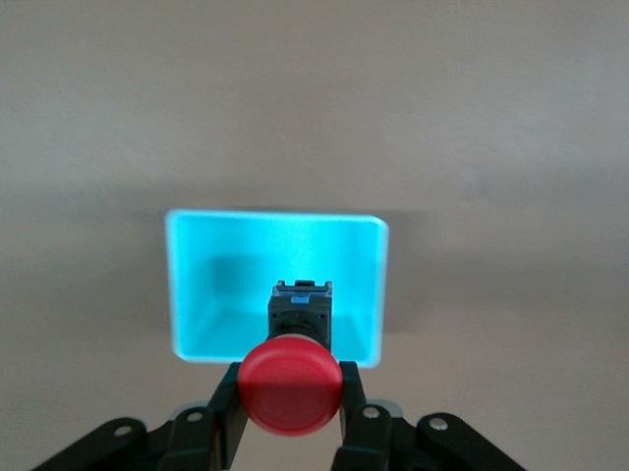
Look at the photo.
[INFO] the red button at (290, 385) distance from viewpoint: 5.4 inches
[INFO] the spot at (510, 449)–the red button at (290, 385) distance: 13.4 inches
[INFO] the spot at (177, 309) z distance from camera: 10.4 inches
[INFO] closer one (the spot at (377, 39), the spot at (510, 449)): The spot at (377, 39)
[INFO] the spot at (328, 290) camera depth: 7.8 inches
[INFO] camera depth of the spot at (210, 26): 11.6 inches
